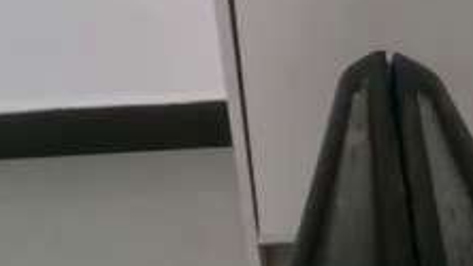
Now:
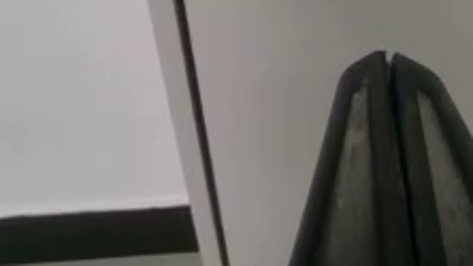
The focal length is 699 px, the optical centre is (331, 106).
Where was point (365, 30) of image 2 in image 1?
out of view
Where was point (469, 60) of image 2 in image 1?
out of view
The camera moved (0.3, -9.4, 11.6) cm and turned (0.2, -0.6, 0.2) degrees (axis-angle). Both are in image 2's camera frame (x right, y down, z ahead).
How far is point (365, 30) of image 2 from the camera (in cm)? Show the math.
In image 1: out of view, so can't triangulate
Depth ≈ 22.2 cm
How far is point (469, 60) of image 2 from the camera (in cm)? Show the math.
In image 1: out of view, so can't triangulate
Depth ≈ 24.3 cm
